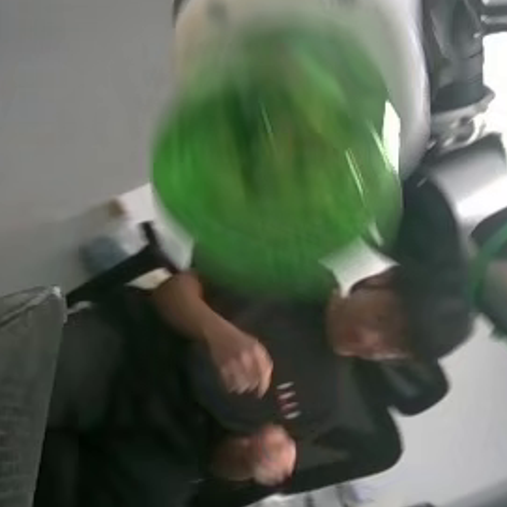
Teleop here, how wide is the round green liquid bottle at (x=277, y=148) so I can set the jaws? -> 4.7 cm
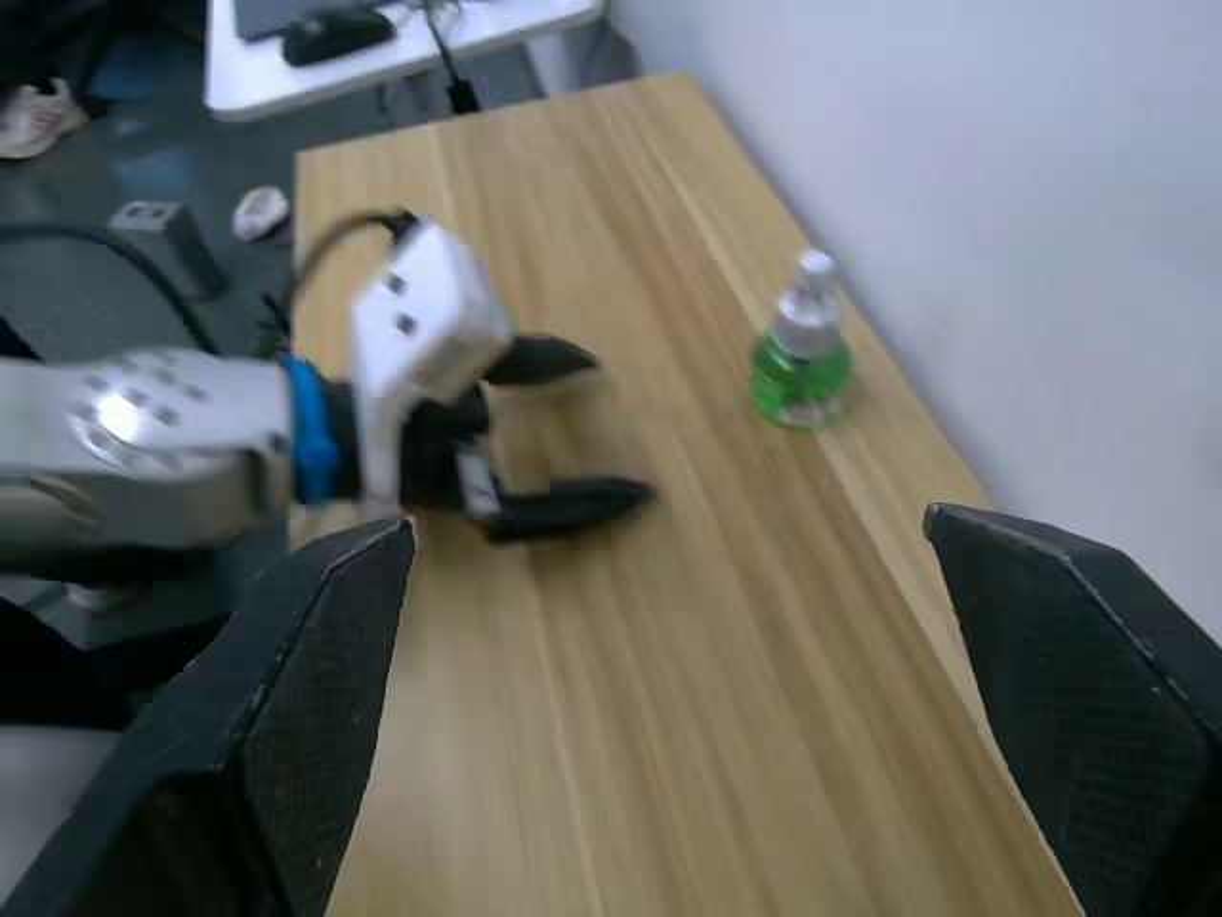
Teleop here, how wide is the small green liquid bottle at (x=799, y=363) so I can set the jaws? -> 3.3 cm
